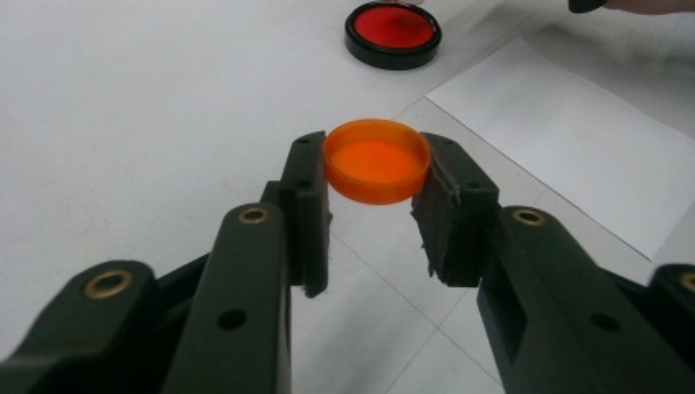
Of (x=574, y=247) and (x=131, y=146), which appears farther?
(x=131, y=146)

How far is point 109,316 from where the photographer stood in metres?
0.05

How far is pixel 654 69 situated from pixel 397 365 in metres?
0.29

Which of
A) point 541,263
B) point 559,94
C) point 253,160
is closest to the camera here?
point 541,263

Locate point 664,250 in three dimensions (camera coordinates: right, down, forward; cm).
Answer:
(15.6, 2.6, 17.4)

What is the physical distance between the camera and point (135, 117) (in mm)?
206

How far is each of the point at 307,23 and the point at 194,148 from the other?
140mm

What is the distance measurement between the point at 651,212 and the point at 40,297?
29.2 cm

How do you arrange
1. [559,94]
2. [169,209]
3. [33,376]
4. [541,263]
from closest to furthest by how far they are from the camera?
[33,376]
[541,263]
[169,209]
[559,94]

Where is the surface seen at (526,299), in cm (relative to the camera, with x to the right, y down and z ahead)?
(3.2, 1.8, 6.4)

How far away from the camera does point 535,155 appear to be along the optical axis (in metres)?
0.20

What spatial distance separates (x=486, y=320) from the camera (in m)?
0.08

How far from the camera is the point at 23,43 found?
23.8 centimetres

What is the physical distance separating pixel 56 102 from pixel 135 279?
21.3 cm

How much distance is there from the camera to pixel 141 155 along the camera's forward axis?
19.0 centimetres

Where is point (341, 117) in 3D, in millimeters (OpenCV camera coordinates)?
(-4, -48, 215)

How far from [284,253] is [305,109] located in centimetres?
16.1

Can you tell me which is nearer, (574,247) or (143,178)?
(574,247)

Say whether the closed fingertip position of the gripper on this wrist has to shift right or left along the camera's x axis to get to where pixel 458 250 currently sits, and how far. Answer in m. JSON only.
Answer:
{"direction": "right", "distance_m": 0.023}

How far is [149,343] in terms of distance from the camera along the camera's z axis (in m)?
0.06

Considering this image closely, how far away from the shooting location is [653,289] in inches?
2.57

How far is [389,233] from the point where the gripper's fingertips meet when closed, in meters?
0.07

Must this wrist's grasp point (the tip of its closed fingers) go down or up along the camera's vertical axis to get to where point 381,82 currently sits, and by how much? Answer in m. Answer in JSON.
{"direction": "up", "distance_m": 0.071}

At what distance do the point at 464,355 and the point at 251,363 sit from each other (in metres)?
0.12

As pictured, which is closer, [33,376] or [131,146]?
[33,376]

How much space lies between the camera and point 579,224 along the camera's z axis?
0.592 ft

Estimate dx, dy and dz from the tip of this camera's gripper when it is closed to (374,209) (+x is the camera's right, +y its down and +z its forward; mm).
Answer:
(9, 11, 72)
